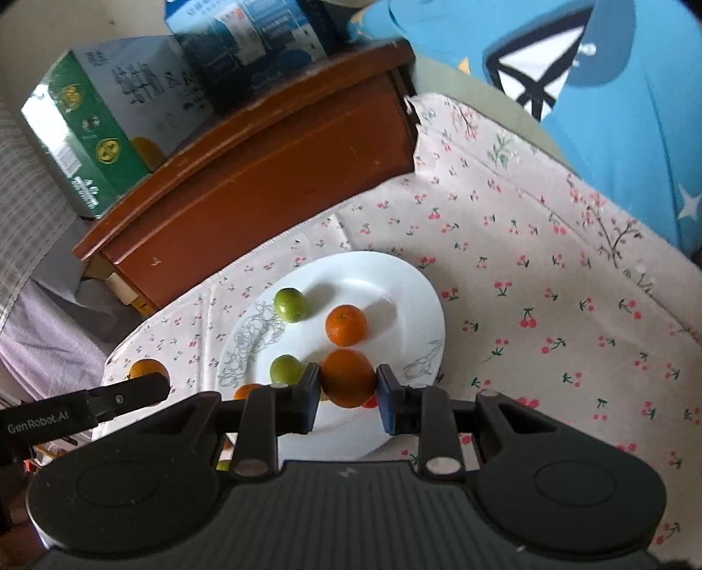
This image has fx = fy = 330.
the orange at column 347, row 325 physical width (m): 0.03
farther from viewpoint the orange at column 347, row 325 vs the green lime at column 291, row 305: green lime
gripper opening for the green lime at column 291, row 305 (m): 0.03
